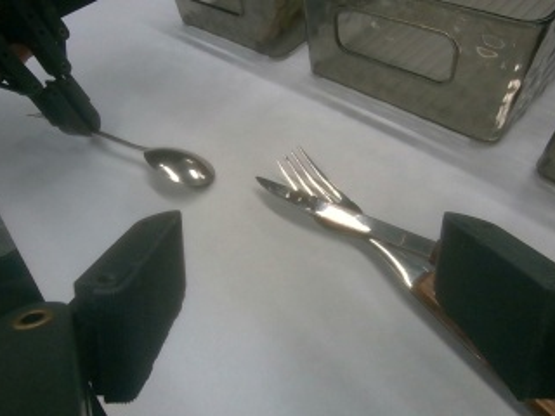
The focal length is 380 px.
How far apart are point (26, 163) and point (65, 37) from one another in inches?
4.01

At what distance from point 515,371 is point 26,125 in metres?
0.375

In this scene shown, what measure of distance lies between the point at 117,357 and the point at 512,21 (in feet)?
0.667

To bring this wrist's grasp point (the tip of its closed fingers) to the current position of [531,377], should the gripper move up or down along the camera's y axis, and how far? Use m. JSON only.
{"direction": "down", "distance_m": 0.025}

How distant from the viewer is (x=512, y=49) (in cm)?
17.9

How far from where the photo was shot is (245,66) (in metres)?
0.323

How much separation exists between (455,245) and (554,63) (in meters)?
0.200

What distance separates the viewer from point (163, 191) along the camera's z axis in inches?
9.78

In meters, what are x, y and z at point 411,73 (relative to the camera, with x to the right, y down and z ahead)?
(0.081, -0.081, 0.228)

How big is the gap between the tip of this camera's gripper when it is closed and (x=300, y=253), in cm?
9.3

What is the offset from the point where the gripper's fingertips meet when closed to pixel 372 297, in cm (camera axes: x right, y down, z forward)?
(3.8, 3.7, 7.0)

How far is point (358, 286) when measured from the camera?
0.187 m

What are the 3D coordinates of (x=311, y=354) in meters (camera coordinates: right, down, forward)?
(0.015, 0.066, 0.171)

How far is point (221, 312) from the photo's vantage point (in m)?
0.190

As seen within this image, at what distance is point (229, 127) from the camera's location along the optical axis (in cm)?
27.7

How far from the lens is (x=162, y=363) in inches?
7.06

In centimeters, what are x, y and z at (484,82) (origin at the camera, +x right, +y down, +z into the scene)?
(11.0, -6.7, 19.9)

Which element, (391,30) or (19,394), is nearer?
(19,394)

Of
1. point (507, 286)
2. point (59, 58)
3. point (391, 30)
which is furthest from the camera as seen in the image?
point (59, 58)

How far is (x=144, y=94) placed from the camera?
1.057 ft

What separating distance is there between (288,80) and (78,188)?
17.7 centimetres

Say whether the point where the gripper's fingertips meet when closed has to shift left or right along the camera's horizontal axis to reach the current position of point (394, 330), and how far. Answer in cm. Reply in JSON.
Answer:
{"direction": "right", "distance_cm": 4.5}

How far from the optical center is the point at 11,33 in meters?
0.243

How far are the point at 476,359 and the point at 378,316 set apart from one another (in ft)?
0.140

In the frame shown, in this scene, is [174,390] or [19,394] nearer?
[19,394]

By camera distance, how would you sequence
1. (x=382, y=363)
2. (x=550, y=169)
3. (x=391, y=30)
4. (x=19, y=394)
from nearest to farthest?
(x=19, y=394) < (x=382, y=363) < (x=550, y=169) < (x=391, y=30)

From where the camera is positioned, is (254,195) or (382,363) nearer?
(382,363)
